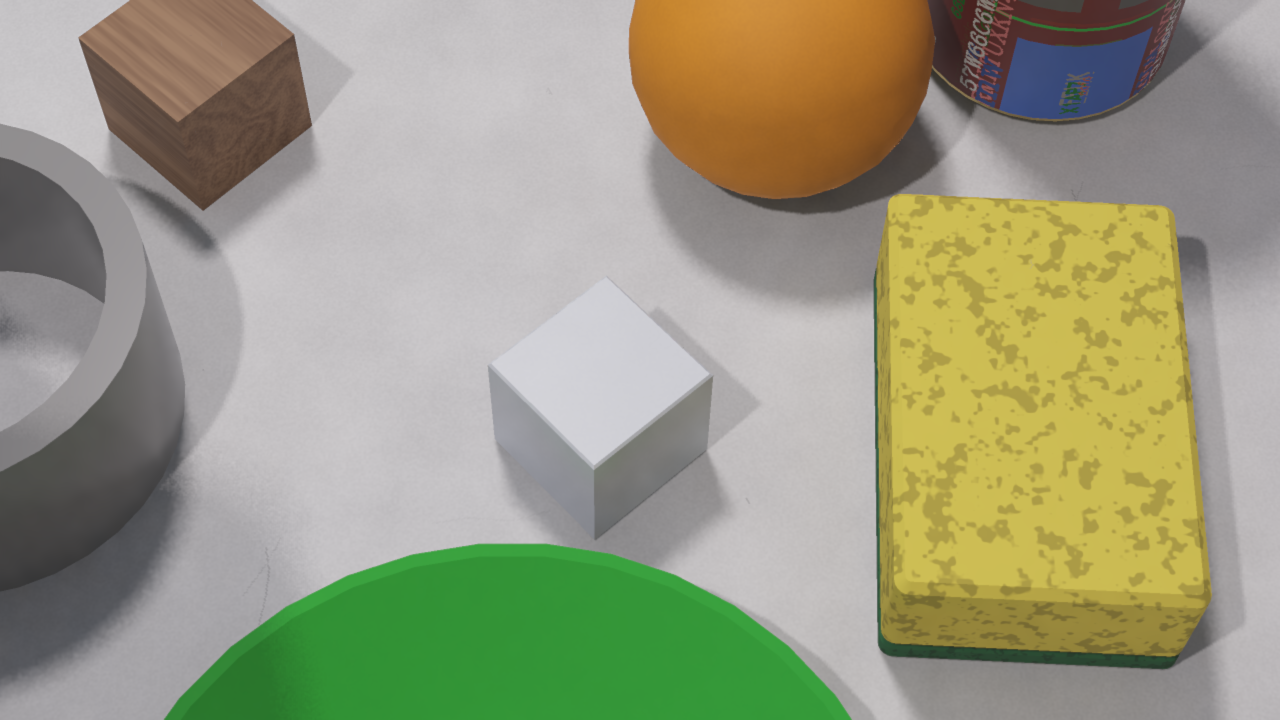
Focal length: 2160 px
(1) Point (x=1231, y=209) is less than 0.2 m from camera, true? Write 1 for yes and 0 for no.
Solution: 0
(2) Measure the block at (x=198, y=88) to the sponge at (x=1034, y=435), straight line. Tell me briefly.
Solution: Best guess: 0.204 m.
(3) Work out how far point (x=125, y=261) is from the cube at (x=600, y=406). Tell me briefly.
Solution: About 0.105 m, straight-line.
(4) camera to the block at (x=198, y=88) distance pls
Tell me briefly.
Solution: Its depth is about 0.494 m.
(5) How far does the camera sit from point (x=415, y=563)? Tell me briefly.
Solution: 0.447 m, roughly.
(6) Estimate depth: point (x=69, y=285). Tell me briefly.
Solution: Roughly 0.508 m.
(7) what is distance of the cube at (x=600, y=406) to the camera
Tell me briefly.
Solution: Maybe 0.454 m.
